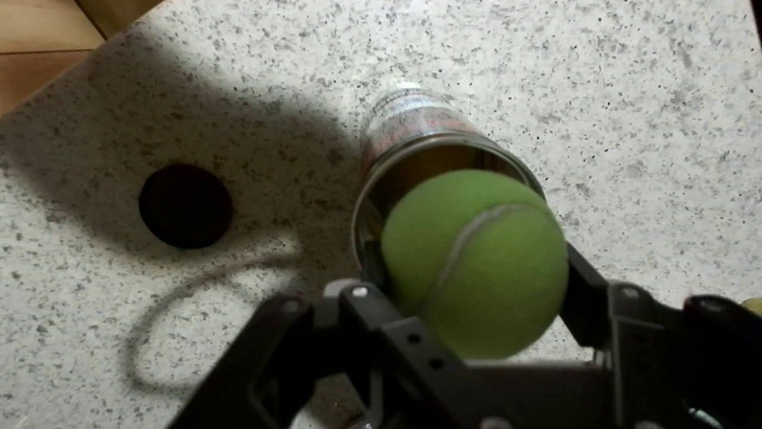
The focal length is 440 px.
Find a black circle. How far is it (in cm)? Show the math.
Pixel: (183, 201)
Opposite edges: (141, 190), (229, 223)
Size in pixels = √((229 - 141)² + (223 - 190)²) = 94 px
Real size ≈ 7.7 cm
Distance from the camera = focal length × real size / size in pixels = 440 × 7.7 / 94 = 36.0 cm
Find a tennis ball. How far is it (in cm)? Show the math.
Pixel: (474, 243)
Opposite edges: (399, 200), (554, 317)
Size in pixels = √((554 - 399)² + (317 - 200)²) = 194 px
Real size ≈ 6.5 cm
Distance from the camera = focal length × real size / size in pixels = 440 × 6.5 / 194 = 14.7 cm
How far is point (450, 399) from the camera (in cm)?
7.6
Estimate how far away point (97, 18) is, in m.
1.11
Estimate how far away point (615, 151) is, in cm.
38.9
